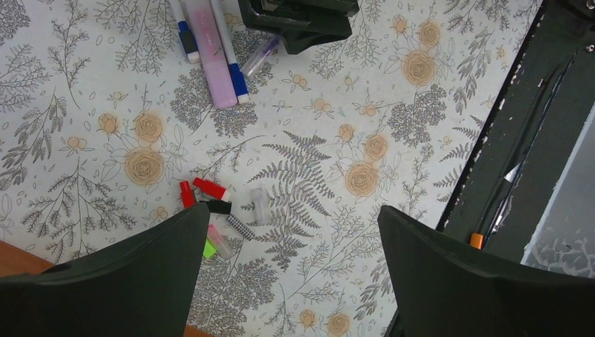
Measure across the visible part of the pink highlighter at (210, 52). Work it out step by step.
Actual size ~ 2.3 cm
Edge pixels: (200, 56), (222, 49)
Apparent size = sqrt((222 - 200)**2 + (56 - 49)**2) = 23 px
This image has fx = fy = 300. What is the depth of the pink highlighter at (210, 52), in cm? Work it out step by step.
Depth = focal length * actual size / apparent size = 300 * 2.3 / 23 = 30.0 cm
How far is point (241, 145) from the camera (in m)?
0.33
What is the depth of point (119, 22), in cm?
30.1
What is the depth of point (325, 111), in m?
0.34
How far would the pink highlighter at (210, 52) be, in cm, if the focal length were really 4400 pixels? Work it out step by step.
Depth = focal length * actual size / apparent size = 4400 * 2.3 / 23 = 440.0 cm
